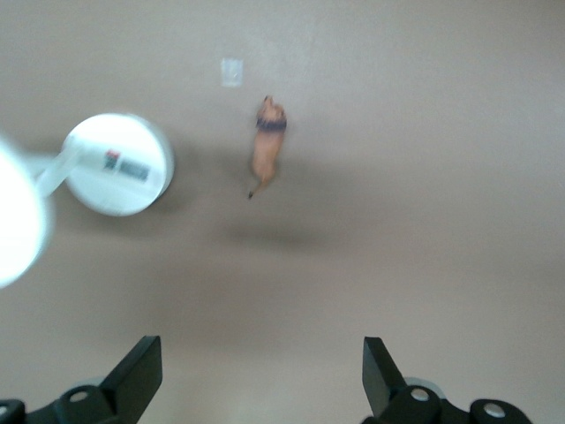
**Question:** Camera distance of the point at (239,160)? (in mm)
**Answer:** 439 mm

**Question:** Of the point at (94,350) and the point at (174,93), which one is farther from the camera?
**Answer:** the point at (94,350)

**Question:** The point at (169,48) — depth? (in mm)
**Answer:** 394 mm

**Question:** If I'm looking through this camera, how far away is the point at (29,115)? (in mm)
**Answer:** 408 mm

**Question:** Can you tell how far the point at (423,310) is from the camera? (in mm)
**Answer:** 525 mm

**Question:** At what distance from the camera does the point at (284,156) appear? (in mm)
**Answer:** 441 mm

**Question:** Could you work out the distance between the point at (174,93) and the point at (169,48)? (in mm)
**Answer:** 50 mm

**Question:** need distance the point at (239,160) to the point at (423,310)
(in mm)
**Answer:** 358 mm

